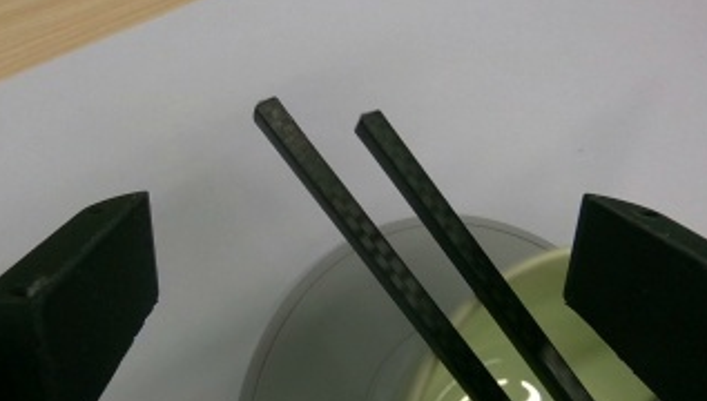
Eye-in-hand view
Query: Please determine how far apart the surface at (126, 94) and the surface at (168, 333) are.
Result: approximately 9.3cm
Query: i need the depth for the surface at (266, 54)
Result: approximately 20.1cm
Query: What's the depth of the surface at (126, 94) in this frame?
Result: approximately 18.0cm
Query: What's the camera's distance to the surface at (505, 63)?
Result: approximately 23.1cm
Query: distance from camera to the surface at (623, 65)?
Result: approximately 24.8cm
Query: What depth would a depth sensor at the camera report for the surface at (27, 370)?
Result: approximately 5.8cm
Query: Is the surface at (168, 333) less than 8cm away from where the picture was taken? Answer yes or no.
Result: no
